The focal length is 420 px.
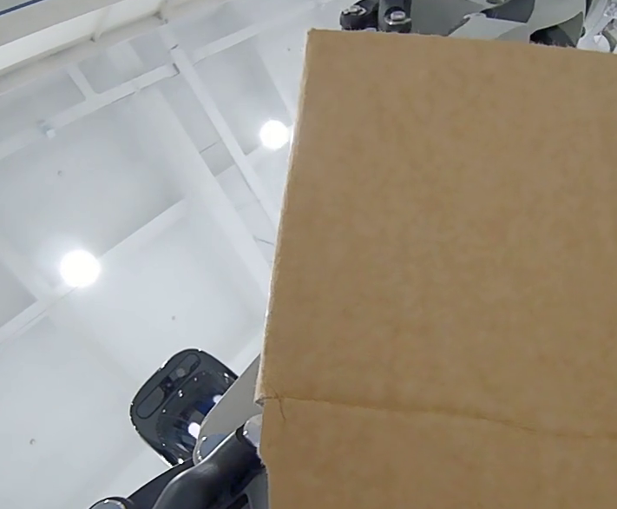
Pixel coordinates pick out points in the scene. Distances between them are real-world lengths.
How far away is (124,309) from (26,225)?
2.816 ft

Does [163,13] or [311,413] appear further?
[163,13]

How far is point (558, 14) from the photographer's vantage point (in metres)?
0.147

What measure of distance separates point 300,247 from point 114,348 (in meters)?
3.576

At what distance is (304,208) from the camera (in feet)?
0.219

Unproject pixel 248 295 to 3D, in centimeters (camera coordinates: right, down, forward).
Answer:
(-59.1, 37.9, 366.5)

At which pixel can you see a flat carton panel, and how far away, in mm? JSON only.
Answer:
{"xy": [509, 299], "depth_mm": 58}

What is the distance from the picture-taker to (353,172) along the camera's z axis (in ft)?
0.226

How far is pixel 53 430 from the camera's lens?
10.002 ft

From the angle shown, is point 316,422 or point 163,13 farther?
point 163,13

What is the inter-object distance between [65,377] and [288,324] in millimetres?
3667

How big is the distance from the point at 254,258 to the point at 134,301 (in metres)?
0.992

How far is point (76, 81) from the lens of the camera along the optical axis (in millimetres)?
3044

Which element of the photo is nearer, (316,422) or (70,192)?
(316,422)

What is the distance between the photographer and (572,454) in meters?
0.048

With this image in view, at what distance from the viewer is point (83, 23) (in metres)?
2.808

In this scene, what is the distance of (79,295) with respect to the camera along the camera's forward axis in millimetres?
3073

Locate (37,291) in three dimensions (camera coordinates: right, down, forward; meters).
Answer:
(-1.948, 0.269, 2.943)
